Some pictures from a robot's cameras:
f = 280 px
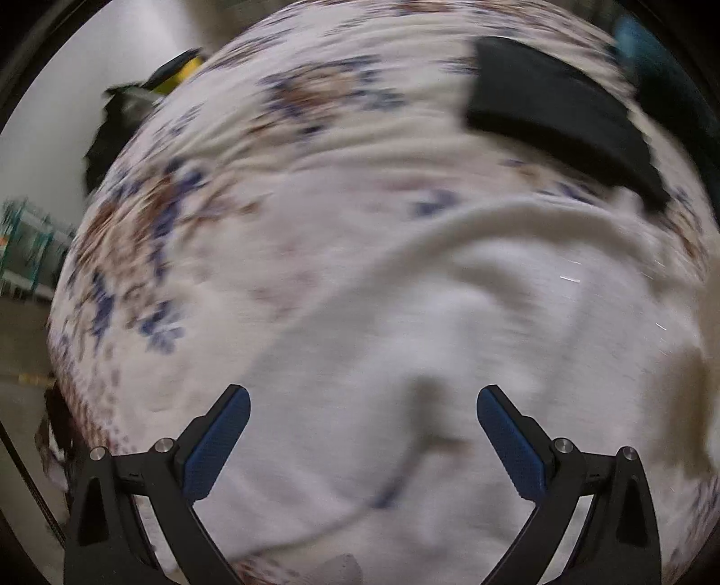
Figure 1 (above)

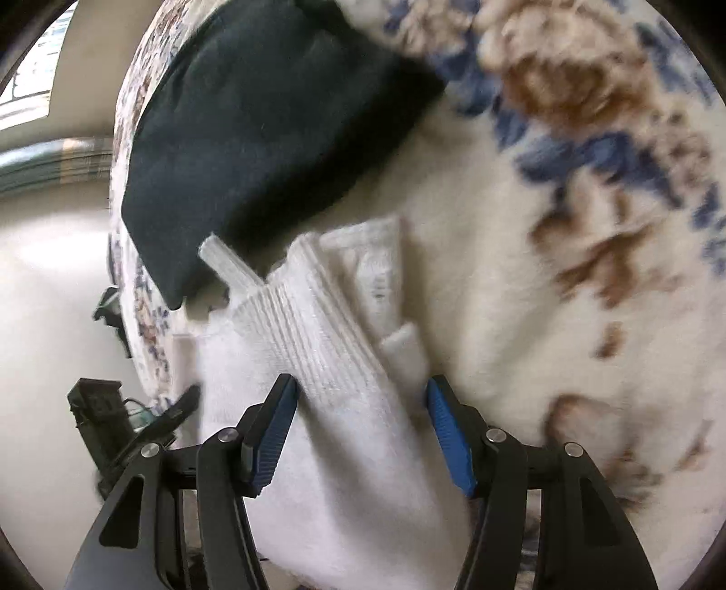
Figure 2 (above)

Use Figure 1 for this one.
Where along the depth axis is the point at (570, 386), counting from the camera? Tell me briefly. Roughly 20.6 centimetres.
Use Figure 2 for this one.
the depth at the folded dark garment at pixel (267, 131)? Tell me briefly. 10.9 centimetres from the camera.
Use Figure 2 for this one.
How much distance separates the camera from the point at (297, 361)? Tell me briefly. Looks like 11.8 centimetres.
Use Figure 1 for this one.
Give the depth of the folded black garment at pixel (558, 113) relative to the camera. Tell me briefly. 26.4 centimetres from the camera.
